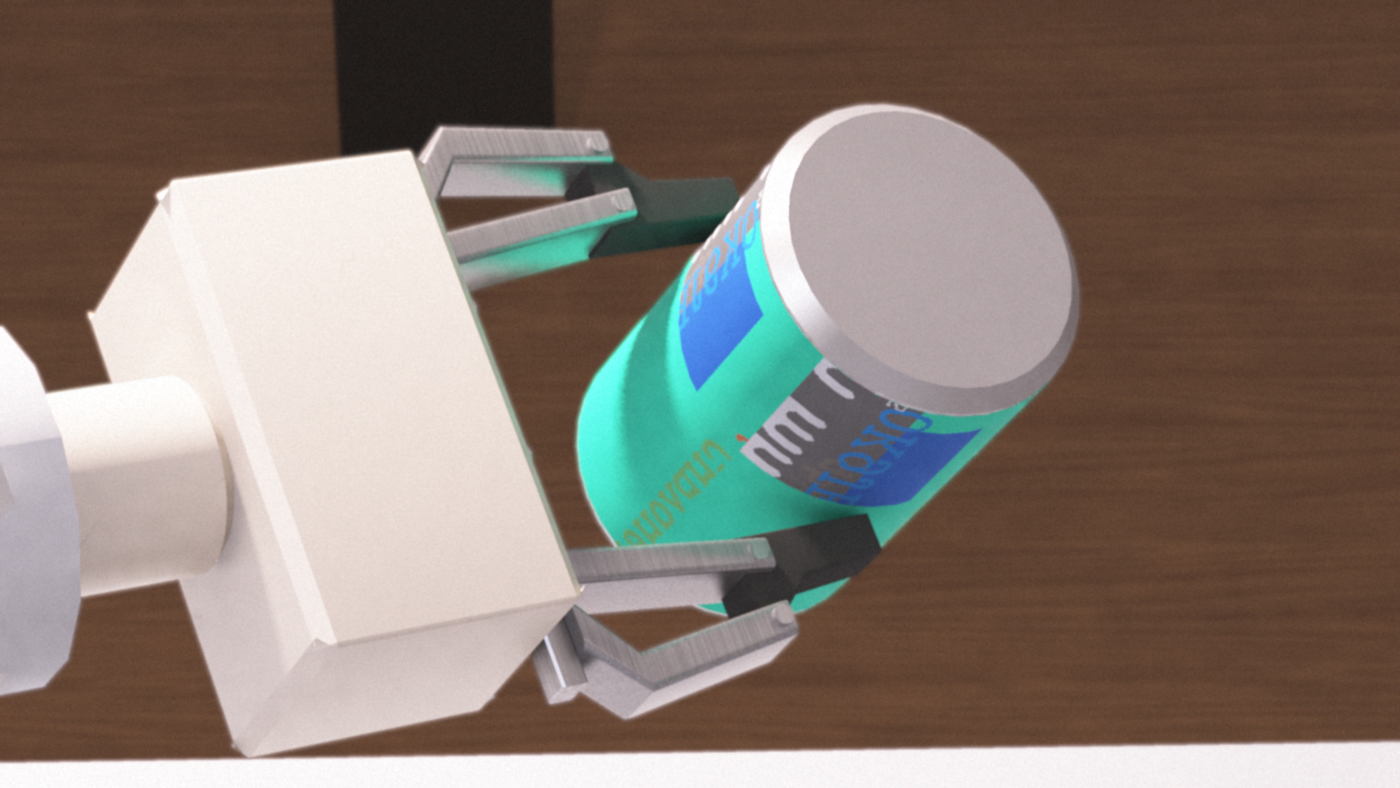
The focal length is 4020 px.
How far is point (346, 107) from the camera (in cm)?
261.2
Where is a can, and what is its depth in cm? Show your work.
Position in the image: (834, 341)
Endpoints: (694, 256), (957, 471)
Size in the image = √((957 − 694)² + (471 − 256)²) = 340 px
True size ≈ 7.2 cm
Depth = focal length × true size / size in the image = 4020 × 7.2 / 340 = 85.1 cm
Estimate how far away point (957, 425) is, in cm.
82.9
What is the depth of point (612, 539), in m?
0.899
